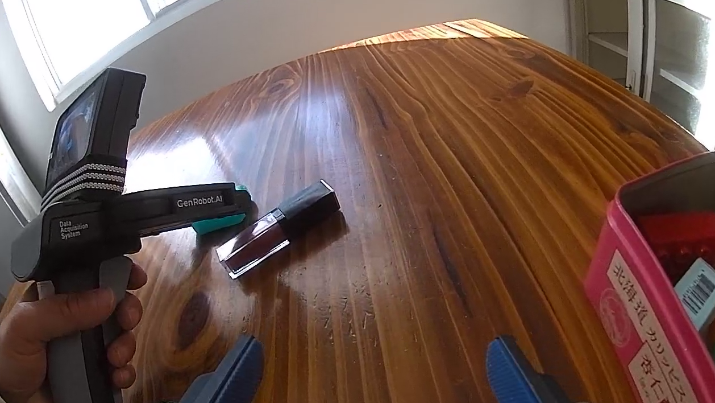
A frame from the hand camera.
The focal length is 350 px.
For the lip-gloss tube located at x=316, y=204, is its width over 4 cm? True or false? false
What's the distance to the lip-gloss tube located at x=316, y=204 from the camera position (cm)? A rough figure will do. Approximately 23 cm.
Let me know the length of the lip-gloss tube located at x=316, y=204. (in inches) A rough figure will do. Roughly 4 in.
